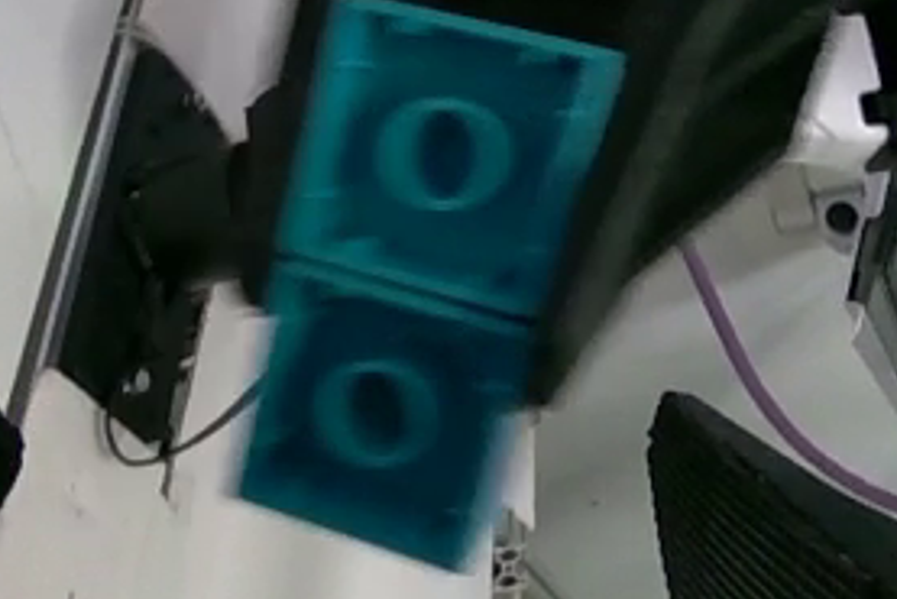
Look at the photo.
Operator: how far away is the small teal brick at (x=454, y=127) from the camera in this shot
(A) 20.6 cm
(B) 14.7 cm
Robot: (B) 14.7 cm
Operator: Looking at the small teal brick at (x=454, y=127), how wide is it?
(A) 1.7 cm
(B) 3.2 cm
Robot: (B) 3.2 cm
